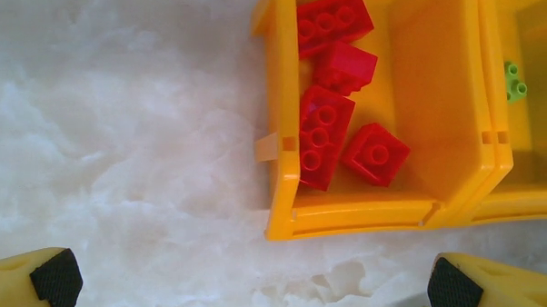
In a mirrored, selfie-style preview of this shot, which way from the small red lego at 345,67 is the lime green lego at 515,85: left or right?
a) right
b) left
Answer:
b)
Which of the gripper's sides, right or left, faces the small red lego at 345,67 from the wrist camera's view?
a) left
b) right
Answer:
b)
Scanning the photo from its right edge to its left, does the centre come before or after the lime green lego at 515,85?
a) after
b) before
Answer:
a)
